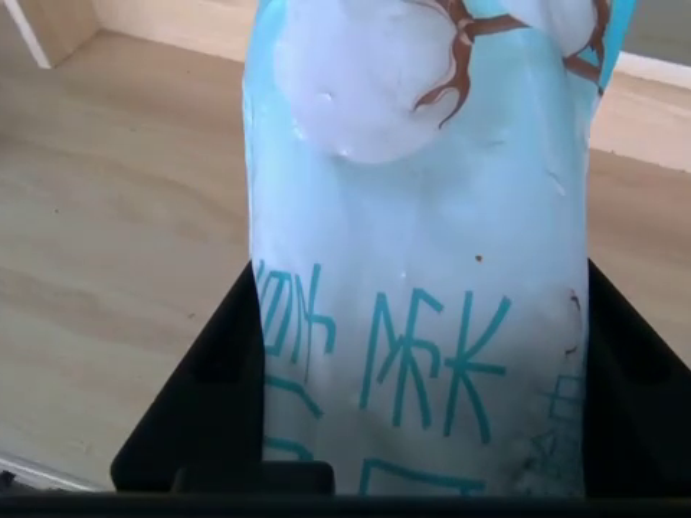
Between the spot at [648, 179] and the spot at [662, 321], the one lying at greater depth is the spot at [648, 179].
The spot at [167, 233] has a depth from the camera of 447mm.
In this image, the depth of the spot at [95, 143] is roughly 509mm.
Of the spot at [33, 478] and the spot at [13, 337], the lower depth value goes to the spot at [33, 478].
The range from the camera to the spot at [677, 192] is 496mm.
